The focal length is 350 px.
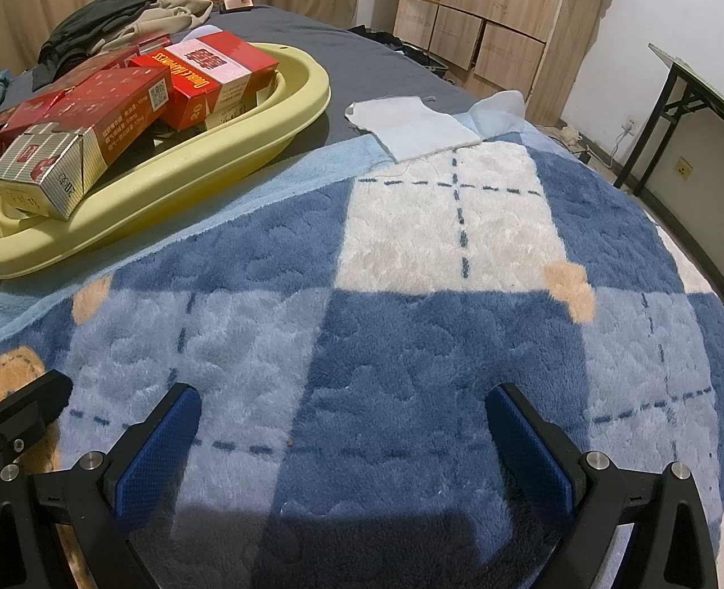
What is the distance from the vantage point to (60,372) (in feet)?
0.327

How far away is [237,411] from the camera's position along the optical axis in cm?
10.8

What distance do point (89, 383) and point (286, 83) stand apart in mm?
236

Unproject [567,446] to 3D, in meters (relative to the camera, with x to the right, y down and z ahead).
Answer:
(0.054, 0.039, 0.075)

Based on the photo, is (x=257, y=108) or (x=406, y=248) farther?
(x=257, y=108)

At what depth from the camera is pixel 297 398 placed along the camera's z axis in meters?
0.113

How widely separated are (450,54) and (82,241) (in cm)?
213.8

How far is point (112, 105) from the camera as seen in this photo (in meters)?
0.127

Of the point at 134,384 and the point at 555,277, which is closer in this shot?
the point at 134,384

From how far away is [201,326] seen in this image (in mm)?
126

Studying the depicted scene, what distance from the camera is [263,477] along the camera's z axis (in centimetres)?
9.6

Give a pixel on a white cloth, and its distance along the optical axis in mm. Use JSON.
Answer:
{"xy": [413, 128], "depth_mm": 221}

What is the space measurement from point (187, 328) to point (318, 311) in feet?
0.171

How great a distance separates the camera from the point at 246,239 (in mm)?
154

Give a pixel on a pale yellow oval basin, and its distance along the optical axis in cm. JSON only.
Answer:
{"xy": [283, 128], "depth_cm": 19.0}

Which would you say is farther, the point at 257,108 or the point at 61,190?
the point at 257,108

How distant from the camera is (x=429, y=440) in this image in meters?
0.107

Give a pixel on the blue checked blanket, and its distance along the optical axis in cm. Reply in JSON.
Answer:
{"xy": [452, 325], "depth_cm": 13.3}

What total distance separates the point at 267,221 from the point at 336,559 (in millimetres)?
142

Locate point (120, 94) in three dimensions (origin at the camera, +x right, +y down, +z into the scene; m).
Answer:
(-0.127, -0.107, 0.133)
